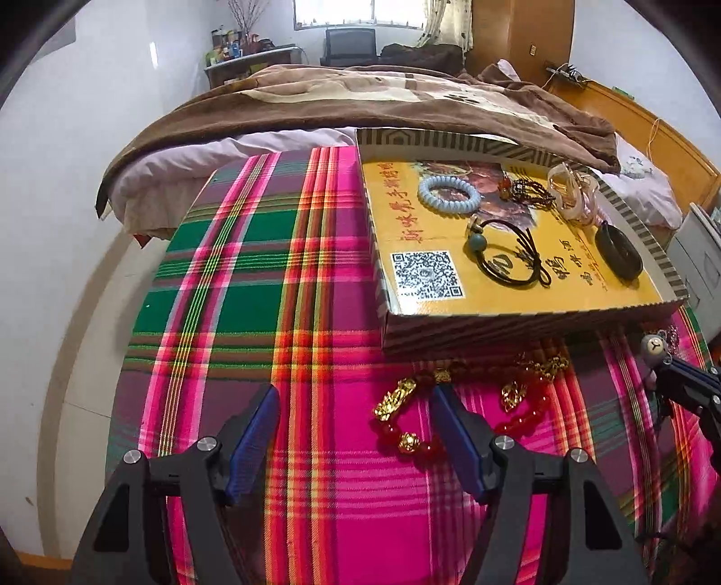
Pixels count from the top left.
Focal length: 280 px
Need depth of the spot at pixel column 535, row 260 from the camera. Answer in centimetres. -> The depth of the spot at pixel column 535, row 260 is 16.3 cm.
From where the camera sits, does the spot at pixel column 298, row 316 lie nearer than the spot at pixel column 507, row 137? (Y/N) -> Y.
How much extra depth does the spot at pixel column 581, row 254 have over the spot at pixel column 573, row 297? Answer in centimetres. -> The depth of the spot at pixel column 581, row 254 exceeds that of the spot at pixel column 573, row 297 by 2.6 cm.
